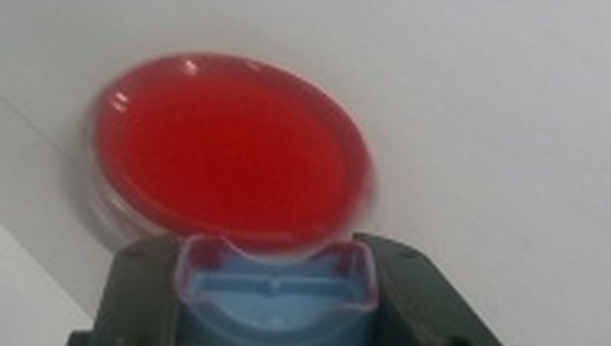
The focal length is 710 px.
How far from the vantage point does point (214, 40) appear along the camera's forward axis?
0.819ft

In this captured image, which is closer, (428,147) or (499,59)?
(428,147)

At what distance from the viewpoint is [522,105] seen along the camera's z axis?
27.2 centimetres

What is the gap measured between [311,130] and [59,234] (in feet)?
0.251

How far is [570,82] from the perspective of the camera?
29.5cm

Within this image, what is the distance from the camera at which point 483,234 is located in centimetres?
21.4

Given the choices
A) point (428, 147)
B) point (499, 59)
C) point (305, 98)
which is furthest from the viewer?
point (499, 59)

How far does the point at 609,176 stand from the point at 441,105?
6.0 centimetres

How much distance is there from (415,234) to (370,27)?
0.355 feet

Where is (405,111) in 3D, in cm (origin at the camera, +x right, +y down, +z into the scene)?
(3.3, -2.0, 24.9)

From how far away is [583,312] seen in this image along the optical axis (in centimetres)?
20.1

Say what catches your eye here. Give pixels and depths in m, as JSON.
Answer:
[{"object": "shallow blue rectangular tray", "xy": [273, 302], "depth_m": 0.081}]

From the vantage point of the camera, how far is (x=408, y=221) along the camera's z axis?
0.209 metres

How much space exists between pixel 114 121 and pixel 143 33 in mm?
68

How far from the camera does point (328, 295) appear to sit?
85mm

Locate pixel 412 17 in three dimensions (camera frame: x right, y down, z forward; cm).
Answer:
(4.1, -6.1, 30.0)

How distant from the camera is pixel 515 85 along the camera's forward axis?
0.923 feet

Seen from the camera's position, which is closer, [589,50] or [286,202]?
[286,202]
